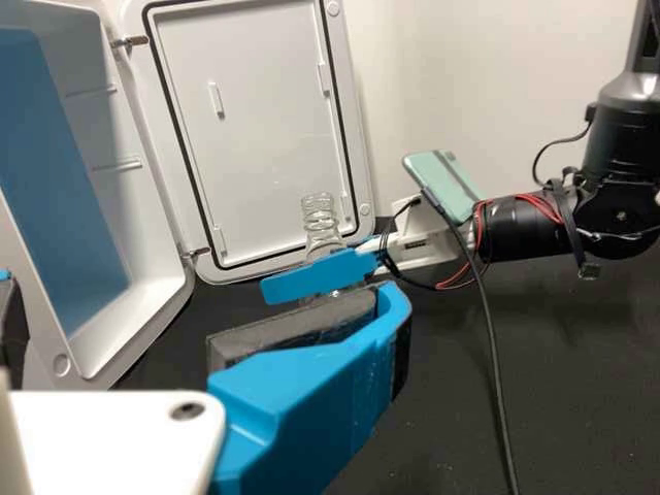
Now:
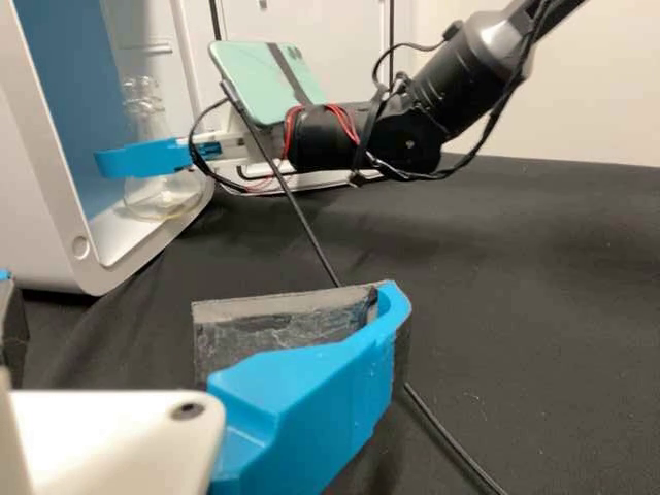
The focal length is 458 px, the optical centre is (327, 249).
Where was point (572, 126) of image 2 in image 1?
[524, 178]
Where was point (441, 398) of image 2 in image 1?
[416, 473]
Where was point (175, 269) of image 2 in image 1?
[158, 370]
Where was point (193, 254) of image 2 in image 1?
[175, 352]
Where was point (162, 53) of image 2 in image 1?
[133, 168]
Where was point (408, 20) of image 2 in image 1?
[354, 108]
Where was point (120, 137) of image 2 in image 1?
[99, 248]
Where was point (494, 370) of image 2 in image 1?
[466, 436]
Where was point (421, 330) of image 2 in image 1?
[395, 402]
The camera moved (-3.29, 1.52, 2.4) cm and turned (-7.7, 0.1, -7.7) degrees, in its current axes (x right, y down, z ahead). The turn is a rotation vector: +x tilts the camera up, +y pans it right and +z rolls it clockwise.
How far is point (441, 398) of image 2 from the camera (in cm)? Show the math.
Match in image 1: (416, 473)
Lens distortion: small
With the camera's turn undone = (416, 473) rotated by (7.7, -0.1, 7.7) degrees = (385, 410)
Disparity in x = 385 - 441 = -56 px
Pixels from centre = 385 - 327 = 58 px
Depth = (focal length * move right - pixels from centre * move ahead) / disparity = (458 * (-3.29) - 58 * 2.4) / (-56) = (-1506.82 - 139.2) / (-56) = -1646.02 / (-56) = 29.4 cm
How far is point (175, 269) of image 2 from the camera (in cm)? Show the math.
Match in image 1: (158, 370)
Lens distortion: small
With the camera's turn undone = (158, 370) rotated by (7.7, -0.1, 7.7) degrees = (151, 283)
Disparity in x = 151 - 175 = -24 px
Pixels from centre = 151 - 327 = -176 px
Depth = (focal length * move right - pixels from centre * move ahead) / disparity = (458 * (-3.29) - (-176) * 2.4) / (-24) = (-1506.82 - (-422.4)) / (-24) = -1084.42 / (-24) = 45.2 cm
